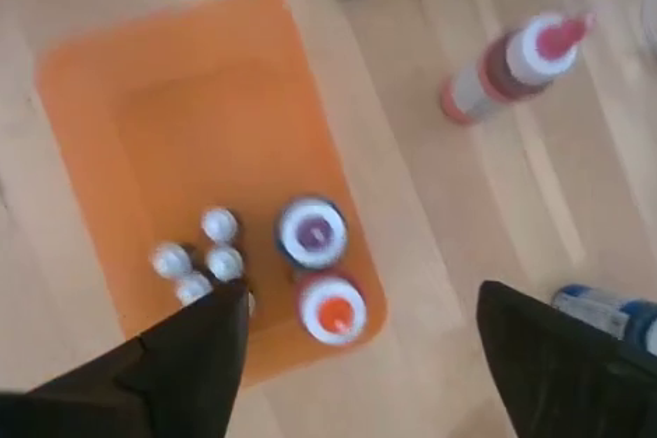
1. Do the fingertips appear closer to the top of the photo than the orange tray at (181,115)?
no
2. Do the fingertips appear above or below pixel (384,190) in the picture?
below
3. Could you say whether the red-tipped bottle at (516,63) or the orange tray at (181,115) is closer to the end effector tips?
the red-tipped bottle
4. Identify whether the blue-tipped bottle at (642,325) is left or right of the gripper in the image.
right
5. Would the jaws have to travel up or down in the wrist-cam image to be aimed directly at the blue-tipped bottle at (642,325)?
down
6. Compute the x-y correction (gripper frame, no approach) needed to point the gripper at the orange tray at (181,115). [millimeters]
left 102 mm / up 27 mm
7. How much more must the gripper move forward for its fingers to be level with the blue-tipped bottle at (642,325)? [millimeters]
about 103 mm
